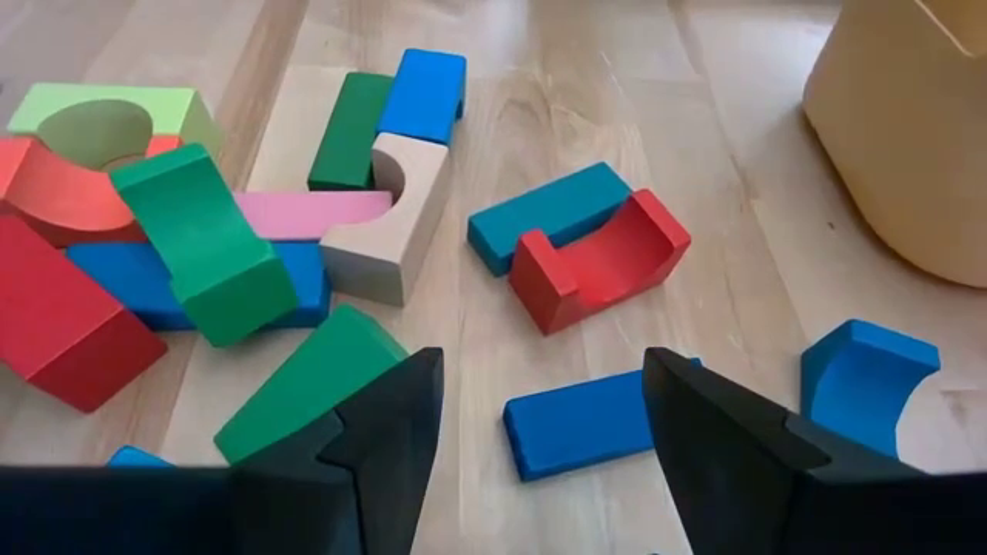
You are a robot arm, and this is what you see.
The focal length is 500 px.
- Scanning this image right to left, as in Arabic, would you reach the green bar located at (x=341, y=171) after or before the centre?
- after
- From the camera's view, which side of the gripper is the green bar not on, right or left?
- right
